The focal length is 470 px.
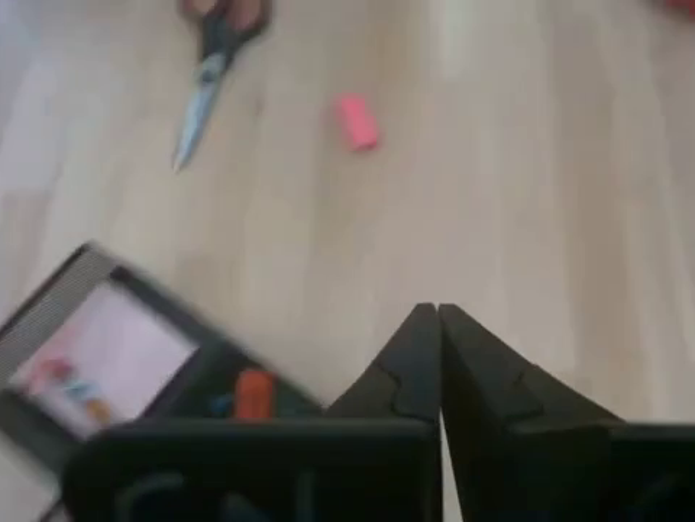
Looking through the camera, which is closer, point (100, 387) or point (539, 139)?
point (100, 387)

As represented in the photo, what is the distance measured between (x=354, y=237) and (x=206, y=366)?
0.431 feet

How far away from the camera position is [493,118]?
373 mm

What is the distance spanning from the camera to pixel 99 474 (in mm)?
37

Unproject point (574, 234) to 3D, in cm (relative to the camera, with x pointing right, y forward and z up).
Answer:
(17.1, 34.1, 2.0)

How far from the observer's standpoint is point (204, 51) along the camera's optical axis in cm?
38.7

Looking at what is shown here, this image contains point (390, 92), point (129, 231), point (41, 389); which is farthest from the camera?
point (390, 92)

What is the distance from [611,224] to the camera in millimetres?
343

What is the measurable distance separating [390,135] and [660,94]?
0.787 ft

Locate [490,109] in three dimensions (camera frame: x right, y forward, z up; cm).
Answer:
(11.7, 37.6, 12.4)

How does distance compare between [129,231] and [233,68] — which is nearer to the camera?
[129,231]

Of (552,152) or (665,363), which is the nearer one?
(665,363)

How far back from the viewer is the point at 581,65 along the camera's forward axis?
39.0 centimetres

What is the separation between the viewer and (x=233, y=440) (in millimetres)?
36

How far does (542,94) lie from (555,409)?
383 mm

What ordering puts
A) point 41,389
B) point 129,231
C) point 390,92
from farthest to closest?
point 390,92 → point 129,231 → point 41,389

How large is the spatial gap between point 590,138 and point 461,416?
0.362 meters

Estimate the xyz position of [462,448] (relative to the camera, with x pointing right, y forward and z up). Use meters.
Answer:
(0.020, 0.079, -0.032)

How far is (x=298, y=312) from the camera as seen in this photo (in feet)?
1.069

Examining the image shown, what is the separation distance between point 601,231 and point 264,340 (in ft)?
0.853

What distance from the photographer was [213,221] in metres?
0.347

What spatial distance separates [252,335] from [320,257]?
7.1 cm

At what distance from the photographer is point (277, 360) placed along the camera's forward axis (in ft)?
1.037
